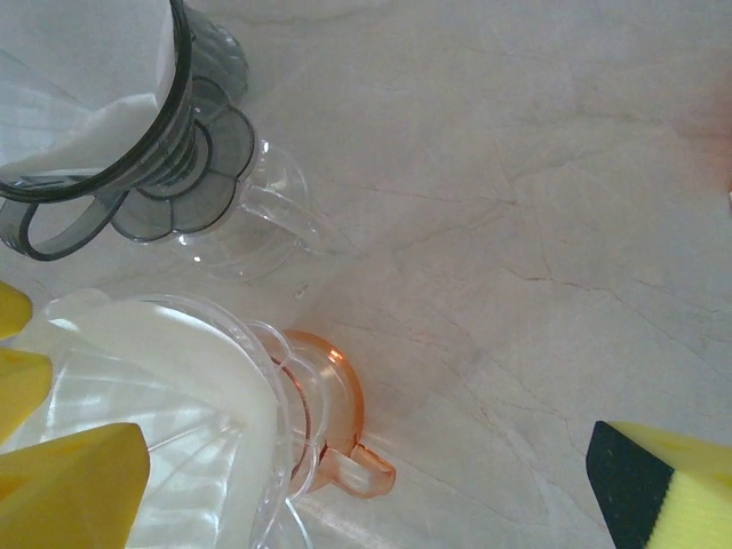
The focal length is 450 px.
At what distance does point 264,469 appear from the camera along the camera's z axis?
143 millimetres

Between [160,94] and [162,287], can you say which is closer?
[160,94]

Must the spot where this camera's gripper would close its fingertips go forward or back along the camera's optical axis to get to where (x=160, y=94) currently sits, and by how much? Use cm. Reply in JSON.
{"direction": "forward", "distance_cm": 6.4}

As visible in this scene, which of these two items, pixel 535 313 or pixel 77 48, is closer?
pixel 77 48

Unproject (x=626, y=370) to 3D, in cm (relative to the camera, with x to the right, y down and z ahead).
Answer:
(16.4, 5.8, 27.5)

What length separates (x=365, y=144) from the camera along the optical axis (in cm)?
33.5

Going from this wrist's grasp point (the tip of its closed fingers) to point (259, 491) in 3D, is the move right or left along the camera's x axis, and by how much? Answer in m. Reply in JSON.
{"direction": "left", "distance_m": 0.034}

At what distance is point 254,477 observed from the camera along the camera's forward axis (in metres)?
0.144

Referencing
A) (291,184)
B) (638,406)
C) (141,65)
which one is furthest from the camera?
(291,184)

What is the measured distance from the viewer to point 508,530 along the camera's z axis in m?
0.270

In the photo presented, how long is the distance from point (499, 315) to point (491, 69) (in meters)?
0.181

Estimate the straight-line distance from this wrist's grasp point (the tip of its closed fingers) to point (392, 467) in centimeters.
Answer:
19.5

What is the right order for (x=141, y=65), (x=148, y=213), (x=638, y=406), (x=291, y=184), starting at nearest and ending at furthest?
1. (x=141, y=65)
2. (x=148, y=213)
3. (x=638, y=406)
4. (x=291, y=184)

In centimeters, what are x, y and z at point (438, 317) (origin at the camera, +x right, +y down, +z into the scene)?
(5.2, 2.8, 30.1)

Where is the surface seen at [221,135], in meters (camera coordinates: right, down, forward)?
(-0.075, -0.075, 0.240)

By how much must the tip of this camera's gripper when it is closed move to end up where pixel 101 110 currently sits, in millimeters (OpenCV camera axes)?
(-90, -91, 58)

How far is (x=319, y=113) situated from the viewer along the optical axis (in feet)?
1.136

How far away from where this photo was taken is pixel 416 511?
28.0 centimetres

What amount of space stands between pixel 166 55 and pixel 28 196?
73 mm

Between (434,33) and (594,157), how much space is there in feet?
0.499

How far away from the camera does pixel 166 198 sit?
237 mm

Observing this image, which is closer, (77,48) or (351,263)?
(77,48)

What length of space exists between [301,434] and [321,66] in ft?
0.913

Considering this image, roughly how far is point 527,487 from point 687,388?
4.46 inches

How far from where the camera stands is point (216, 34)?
0.354 m

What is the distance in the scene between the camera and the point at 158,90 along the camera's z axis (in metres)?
0.154

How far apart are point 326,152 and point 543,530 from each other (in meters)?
0.289
